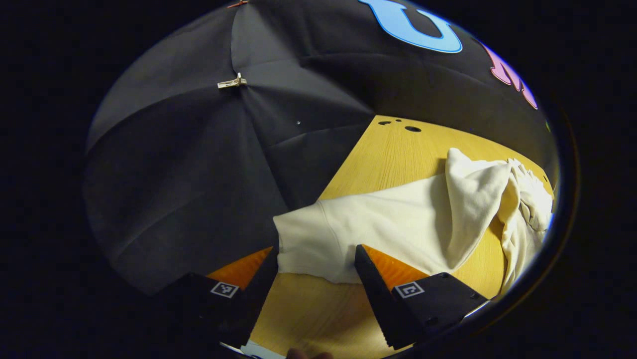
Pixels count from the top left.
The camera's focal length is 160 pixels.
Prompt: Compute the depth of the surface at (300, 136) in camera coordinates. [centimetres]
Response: 51.9 centimetres.

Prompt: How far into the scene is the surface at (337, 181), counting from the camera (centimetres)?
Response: 25.8 centimetres.

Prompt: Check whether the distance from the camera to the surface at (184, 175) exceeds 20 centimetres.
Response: Yes.

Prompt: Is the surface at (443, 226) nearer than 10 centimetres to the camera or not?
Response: No.

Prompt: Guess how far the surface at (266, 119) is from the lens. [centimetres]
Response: 45.6 centimetres.

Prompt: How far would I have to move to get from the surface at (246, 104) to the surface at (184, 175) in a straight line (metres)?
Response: 0.303 metres.

